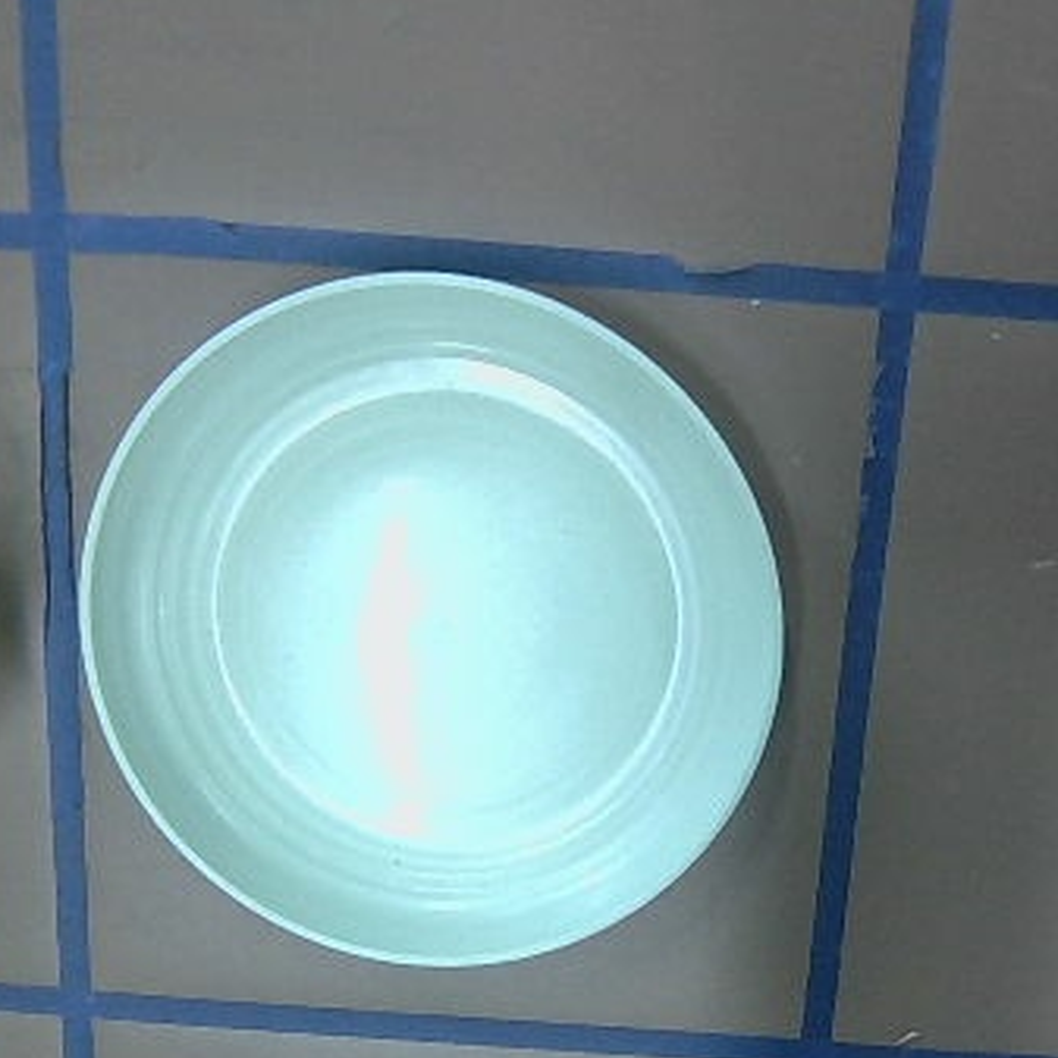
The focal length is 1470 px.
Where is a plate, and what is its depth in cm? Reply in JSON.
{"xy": [431, 620], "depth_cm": 42.9}
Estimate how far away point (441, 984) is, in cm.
46.8
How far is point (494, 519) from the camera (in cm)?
42.1
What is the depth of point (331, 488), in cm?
41.8
